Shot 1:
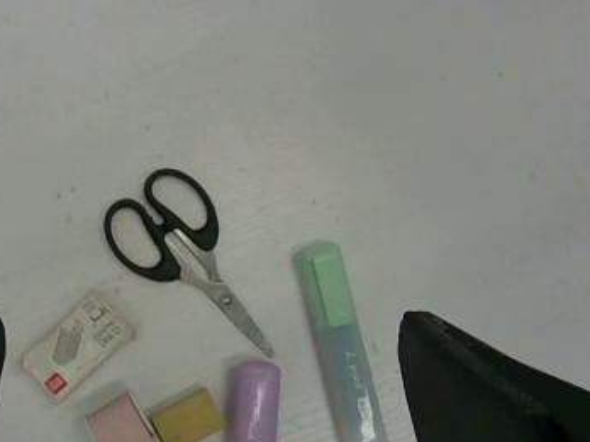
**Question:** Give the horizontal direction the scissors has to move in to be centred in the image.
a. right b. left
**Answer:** a

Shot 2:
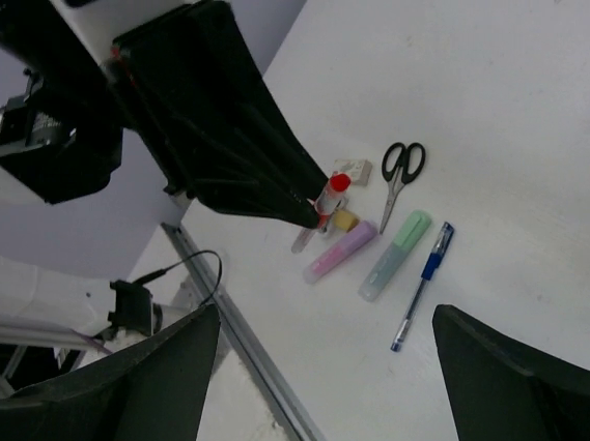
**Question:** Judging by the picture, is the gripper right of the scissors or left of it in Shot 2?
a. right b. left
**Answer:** b

